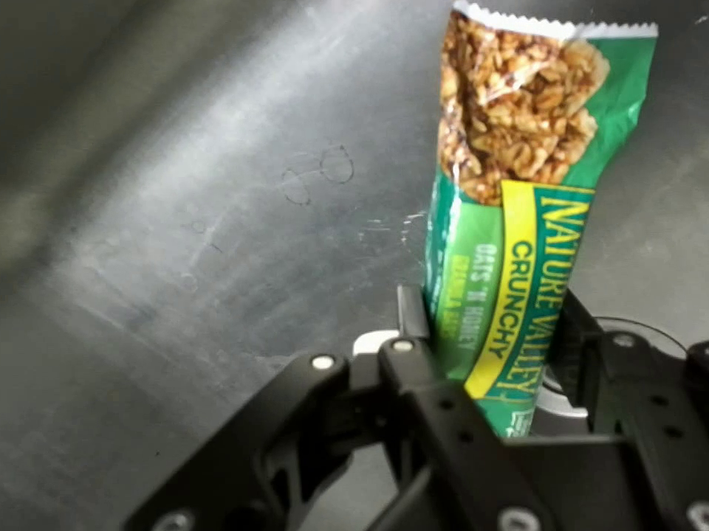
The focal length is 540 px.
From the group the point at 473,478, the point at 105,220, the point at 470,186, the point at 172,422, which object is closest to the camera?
the point at 473,478

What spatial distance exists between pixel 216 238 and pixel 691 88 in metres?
0.216

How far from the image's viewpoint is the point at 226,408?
0.315 metres

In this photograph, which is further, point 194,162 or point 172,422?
point 172,422

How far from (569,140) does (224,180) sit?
0.173 meters

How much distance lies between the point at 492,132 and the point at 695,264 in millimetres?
171

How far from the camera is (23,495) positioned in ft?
0.753

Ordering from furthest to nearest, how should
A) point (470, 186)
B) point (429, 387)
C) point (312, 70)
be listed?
point (312, 70) → point (470, 186) → point (429, 387)

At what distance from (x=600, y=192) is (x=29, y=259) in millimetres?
267

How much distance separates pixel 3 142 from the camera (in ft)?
0.700

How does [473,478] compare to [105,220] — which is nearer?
[473,478]

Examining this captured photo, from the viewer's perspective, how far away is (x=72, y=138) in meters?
0.241

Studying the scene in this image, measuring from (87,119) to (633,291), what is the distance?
0.257 metres

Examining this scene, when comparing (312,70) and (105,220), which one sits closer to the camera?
(312,70)

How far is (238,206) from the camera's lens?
0.849 feet

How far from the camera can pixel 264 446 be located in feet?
0.310

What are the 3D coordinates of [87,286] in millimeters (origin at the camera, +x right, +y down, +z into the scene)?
(-137, 11, 285)

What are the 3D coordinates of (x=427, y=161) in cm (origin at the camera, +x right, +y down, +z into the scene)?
(3.2, -4.5, 23.2)

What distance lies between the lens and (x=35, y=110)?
0.685ft

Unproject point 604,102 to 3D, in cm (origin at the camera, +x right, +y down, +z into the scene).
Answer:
(5.5, -3.6, 11.5)

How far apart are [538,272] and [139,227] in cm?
20.8

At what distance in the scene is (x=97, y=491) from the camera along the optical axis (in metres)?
0.252

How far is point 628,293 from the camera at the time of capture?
9.85 inches
